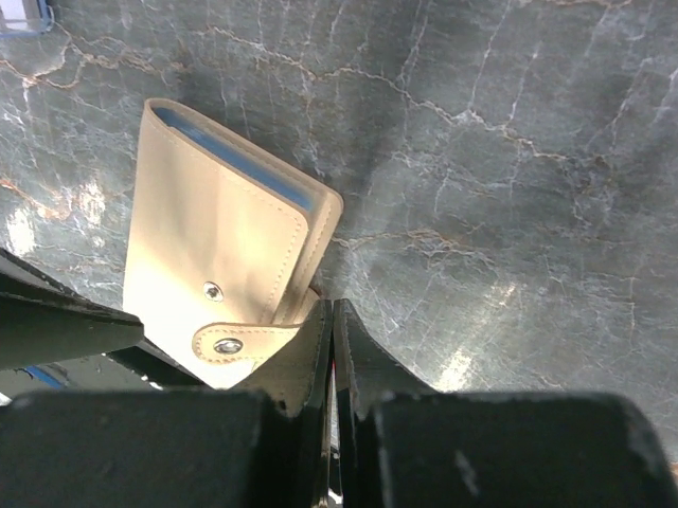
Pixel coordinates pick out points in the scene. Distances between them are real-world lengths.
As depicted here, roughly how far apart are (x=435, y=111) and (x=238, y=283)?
87 mm

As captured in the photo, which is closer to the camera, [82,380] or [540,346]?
[540,346]

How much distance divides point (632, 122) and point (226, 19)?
0.396 ft

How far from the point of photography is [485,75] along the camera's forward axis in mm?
122

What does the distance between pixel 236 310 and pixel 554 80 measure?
0.411 feet

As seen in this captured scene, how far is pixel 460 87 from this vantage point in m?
0.125

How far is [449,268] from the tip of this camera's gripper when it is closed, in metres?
0.040

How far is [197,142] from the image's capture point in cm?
15.2

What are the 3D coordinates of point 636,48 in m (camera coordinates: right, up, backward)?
(0.069, 0.048, -0.106)

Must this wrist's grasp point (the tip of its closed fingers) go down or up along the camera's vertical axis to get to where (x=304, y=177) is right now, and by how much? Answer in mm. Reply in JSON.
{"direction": "up", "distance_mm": 44}

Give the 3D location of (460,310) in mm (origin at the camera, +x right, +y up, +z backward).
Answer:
(41, -19, -156)

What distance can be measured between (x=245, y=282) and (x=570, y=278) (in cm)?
10.5

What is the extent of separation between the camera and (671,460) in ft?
0.486

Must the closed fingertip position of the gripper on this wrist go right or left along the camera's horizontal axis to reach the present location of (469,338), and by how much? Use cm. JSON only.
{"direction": "right", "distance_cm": 4.7}

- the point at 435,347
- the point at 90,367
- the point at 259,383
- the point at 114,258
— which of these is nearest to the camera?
the point at 259,383

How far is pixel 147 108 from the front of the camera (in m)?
0.155

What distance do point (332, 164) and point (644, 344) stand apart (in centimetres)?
11.0

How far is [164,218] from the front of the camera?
0.558ft

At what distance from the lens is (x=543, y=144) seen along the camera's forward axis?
0.123 metres

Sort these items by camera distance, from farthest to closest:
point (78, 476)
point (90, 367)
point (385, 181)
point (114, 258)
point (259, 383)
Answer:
1. point (90, 367)
2. point (114, 258)
3. point (385, 181)
4. point (259, 383)
5. point (78, 476)

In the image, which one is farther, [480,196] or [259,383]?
[480,196]

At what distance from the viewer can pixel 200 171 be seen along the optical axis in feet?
0.493

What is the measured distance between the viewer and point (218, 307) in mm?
174

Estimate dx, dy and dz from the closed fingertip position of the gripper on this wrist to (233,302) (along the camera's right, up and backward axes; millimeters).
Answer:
(-37, 0, -19)

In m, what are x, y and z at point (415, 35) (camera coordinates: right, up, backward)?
(0.021, 0.060, -0.124)

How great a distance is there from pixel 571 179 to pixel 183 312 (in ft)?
0.491

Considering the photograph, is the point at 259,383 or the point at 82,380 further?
the point at 82,380
